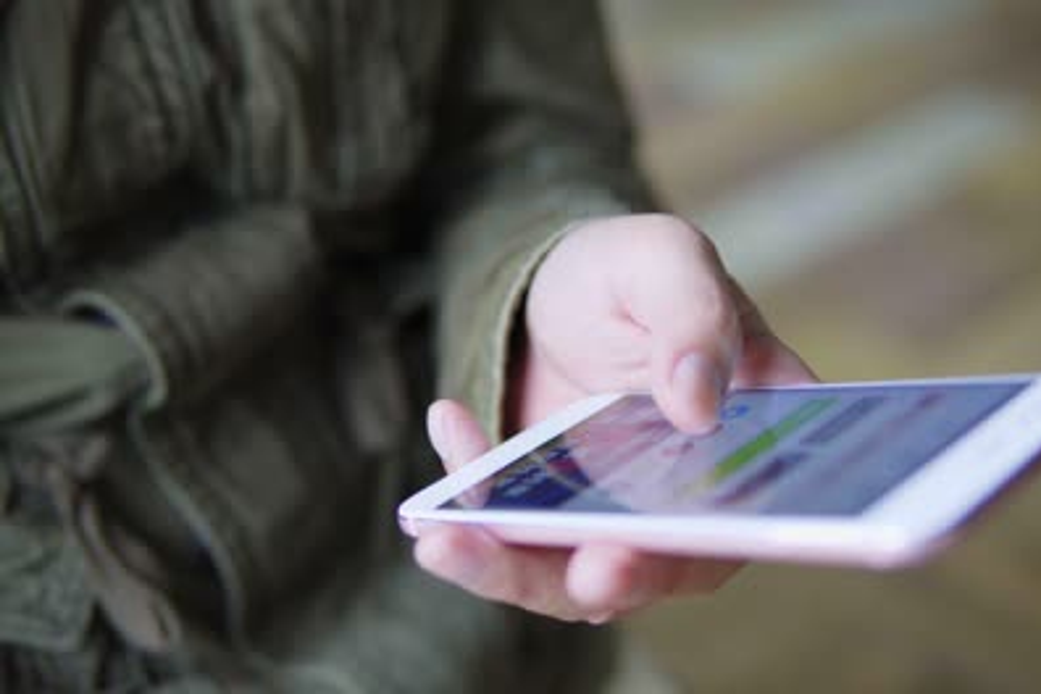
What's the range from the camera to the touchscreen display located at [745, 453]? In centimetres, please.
about 45 centimetres

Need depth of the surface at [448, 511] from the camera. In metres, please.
about 0.46 metres

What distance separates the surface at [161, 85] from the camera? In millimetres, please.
about 515 millimetres

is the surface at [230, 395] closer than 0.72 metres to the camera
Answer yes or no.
yes

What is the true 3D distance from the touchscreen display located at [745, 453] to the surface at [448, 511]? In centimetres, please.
about 7 centimetres

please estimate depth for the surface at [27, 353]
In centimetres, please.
about 50 centimetres

